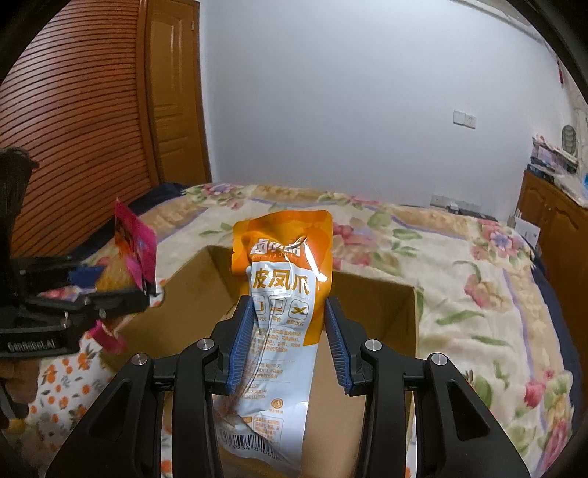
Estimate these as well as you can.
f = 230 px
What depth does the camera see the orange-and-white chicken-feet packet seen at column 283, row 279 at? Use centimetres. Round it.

12

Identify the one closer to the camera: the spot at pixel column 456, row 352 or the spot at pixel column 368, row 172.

spot at pixel column 456, row 352

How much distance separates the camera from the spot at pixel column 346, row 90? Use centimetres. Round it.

120

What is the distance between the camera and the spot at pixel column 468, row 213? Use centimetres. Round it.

122

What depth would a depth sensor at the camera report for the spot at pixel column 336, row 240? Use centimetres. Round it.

63

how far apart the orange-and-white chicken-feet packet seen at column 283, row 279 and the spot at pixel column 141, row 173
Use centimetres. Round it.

90

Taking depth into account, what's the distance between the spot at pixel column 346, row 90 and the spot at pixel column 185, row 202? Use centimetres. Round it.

121

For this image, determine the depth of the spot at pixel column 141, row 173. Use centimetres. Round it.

74

